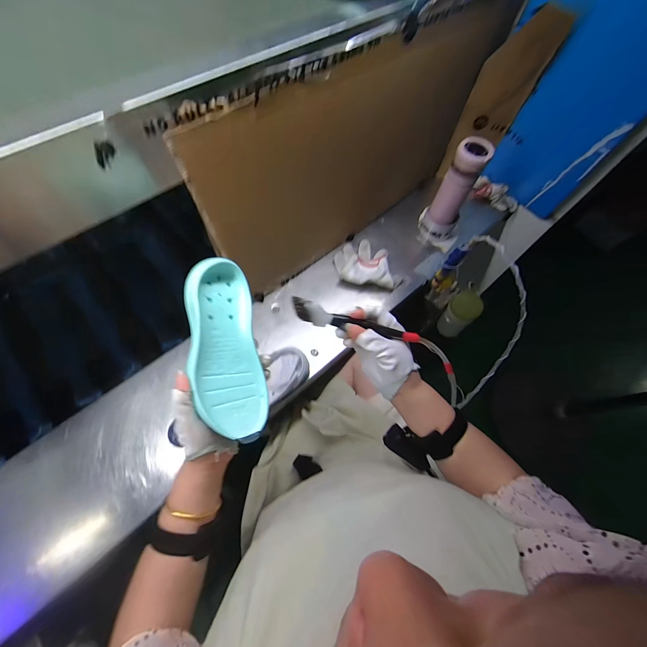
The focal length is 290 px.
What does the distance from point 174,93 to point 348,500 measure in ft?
1.49

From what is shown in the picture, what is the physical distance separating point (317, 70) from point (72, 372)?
71.5cm

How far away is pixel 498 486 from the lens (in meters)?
0.34

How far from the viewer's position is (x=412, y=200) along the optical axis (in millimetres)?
843

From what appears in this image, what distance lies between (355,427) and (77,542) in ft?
1.61

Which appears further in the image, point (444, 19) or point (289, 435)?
point (289, 435)

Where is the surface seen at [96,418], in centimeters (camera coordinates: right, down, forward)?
(-42.1, 17.6, 54.3)

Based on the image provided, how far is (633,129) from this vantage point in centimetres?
54.5

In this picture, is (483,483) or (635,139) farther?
(635,139)

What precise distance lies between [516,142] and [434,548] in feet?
2.86

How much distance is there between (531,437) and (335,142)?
1458mm

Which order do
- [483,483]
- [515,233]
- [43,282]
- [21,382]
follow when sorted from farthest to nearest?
[515,233] > [43,282] > [21,382] > [483,483]

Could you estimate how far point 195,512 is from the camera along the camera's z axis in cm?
32.7

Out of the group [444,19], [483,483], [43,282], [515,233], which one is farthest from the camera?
[515,233]

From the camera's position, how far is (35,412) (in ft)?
1.91

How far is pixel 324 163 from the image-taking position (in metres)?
0.61

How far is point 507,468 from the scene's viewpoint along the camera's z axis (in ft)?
1.17

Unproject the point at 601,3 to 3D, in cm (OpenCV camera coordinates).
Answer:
(48.0, -55.3, 50.5)

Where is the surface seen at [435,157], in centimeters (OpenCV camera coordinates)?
(29.3, -43.3, 76.2)

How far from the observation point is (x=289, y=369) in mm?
553

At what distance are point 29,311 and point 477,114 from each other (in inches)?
43.68

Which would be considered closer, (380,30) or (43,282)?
(380,30)

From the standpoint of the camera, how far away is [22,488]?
493 millimetres
